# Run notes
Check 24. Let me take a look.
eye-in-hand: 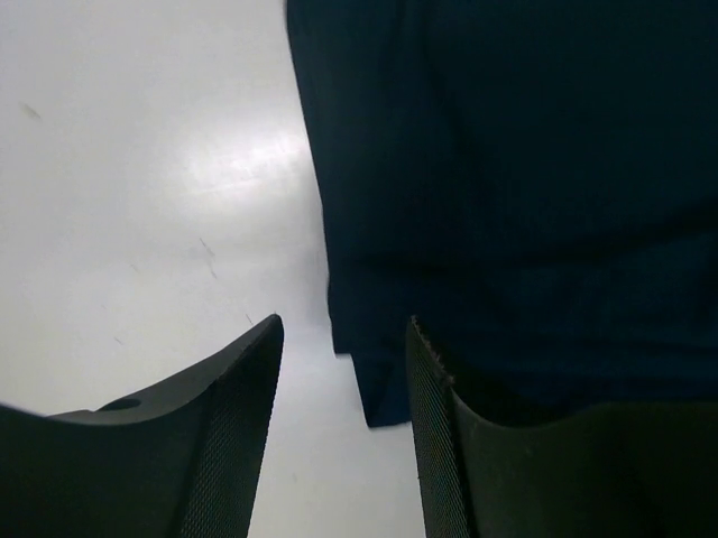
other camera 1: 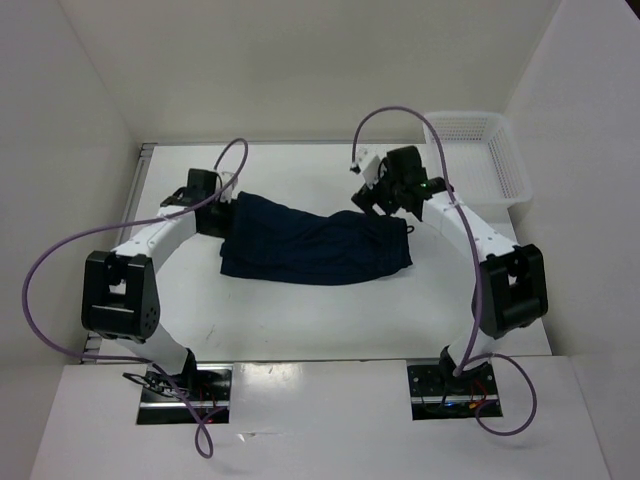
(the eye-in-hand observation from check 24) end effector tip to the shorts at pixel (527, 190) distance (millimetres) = 107
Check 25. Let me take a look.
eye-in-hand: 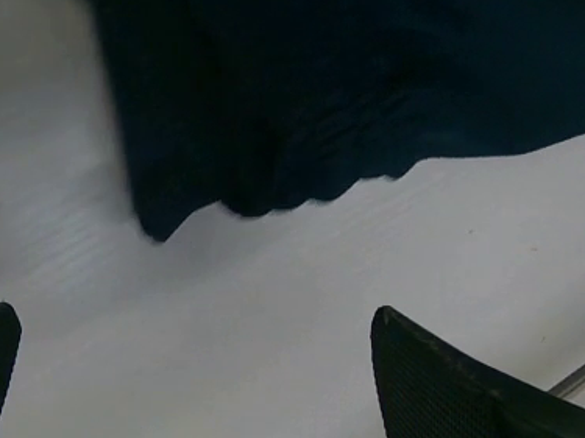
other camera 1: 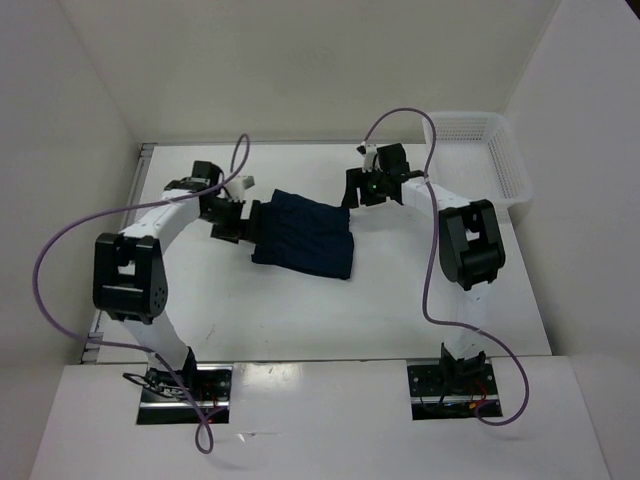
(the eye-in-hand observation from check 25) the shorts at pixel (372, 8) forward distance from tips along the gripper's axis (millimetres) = 73
